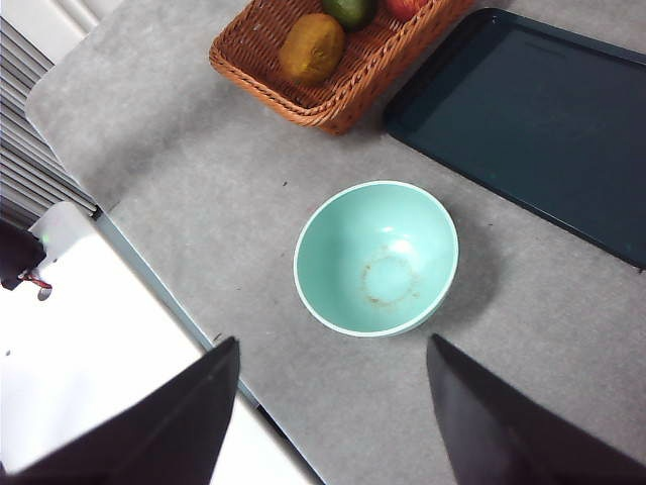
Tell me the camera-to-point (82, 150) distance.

58.2 centimetres.

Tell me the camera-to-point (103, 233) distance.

50.4 centimetres.

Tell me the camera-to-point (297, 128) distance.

47.6 centimetres.

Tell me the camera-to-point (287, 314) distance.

38.9 centimetres.

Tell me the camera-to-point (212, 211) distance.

46.6 centimetres.

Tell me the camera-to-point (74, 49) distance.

70.0 centimetres.

